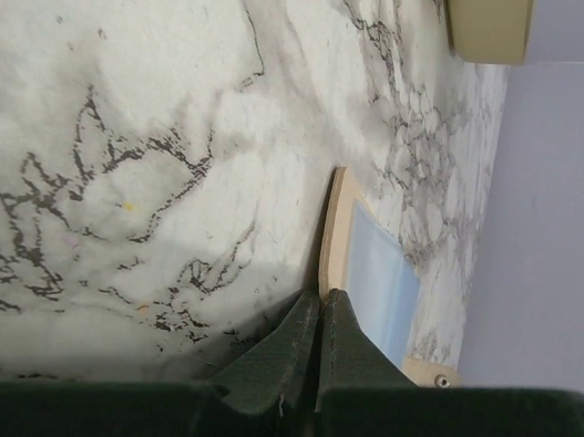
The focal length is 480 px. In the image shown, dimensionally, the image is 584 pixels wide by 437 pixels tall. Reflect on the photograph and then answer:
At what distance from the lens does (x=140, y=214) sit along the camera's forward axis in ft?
0.274

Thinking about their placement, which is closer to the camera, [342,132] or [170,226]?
[170,226]

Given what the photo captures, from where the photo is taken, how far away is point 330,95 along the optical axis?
0.145 metres

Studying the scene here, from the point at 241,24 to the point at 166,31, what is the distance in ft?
0.073

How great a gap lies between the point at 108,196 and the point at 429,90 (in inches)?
8.80

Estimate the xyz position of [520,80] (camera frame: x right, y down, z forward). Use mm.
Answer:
(411, -250, 830)

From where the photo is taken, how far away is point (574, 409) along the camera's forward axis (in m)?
0.031

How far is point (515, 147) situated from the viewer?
0.797m

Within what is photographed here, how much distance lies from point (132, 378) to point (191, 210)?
3.2 centimetres

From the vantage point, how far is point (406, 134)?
0.756 feet

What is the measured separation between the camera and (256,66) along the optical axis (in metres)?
0.108

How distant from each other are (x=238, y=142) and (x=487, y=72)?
47.3cm

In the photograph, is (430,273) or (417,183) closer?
(417,183)

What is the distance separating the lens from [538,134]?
78.9 cm

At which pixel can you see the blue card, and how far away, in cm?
(382, 278), 21.5 cm

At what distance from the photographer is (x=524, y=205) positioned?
763mm

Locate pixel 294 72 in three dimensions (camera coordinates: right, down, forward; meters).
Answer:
(0.001, -0.037, 0.123)

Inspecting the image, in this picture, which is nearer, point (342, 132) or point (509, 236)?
point (342, 132)
